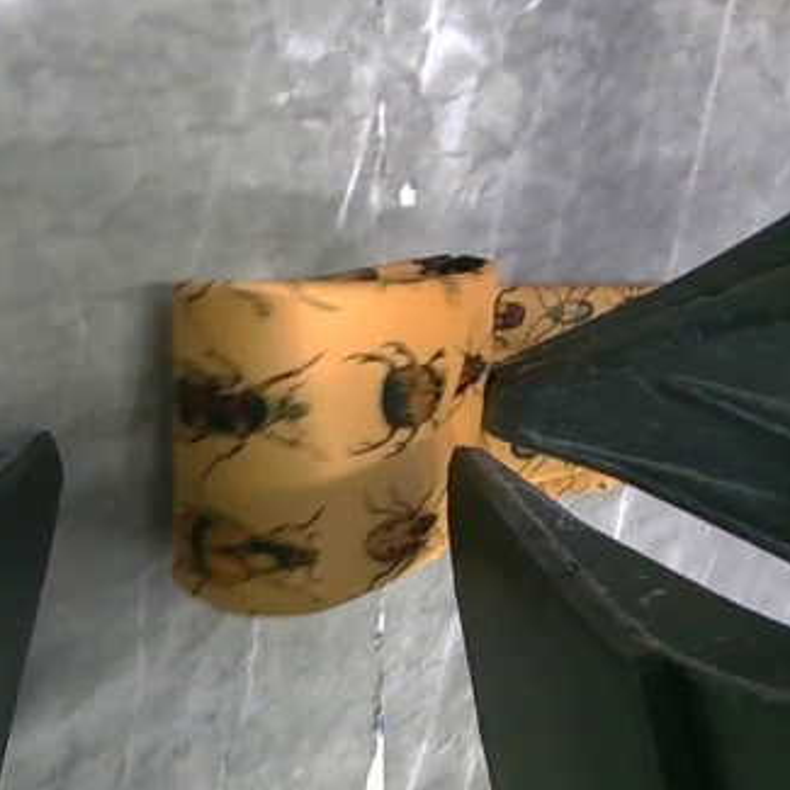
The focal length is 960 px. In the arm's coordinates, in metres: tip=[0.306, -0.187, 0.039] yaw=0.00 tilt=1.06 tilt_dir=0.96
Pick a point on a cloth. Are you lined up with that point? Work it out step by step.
Cloth: at (329, 392)
Spot straight below the gripper: (237, 461)
Offset right in the image ≈ 0.010 m
Offset up in the image ≈ 0.011 m
Image right, in the arm's axes = (cos(yaw), sin(yaw)) = (cos(0.00), sin(0.00)) = (1.000, 0.000)
Image up, in the arm's axes = (-sin(yaw), cos(yaw)) = (0.000, 1.000)
Move = offset right × image right + offset up × image up = 0.010 × (1.000, 0.000) + 0.011 × (0.000, 1.000) = (0.010, 0.011) m
Target = tip + move = (0.306, -0.187) + (0.010, 0.011) = (0.316, -0.176) m
Length of the move = √(0.010² + 0.011²) = 0.015 m
Lined up (within 0.02 m)? 0.015 < 0.02, so yes
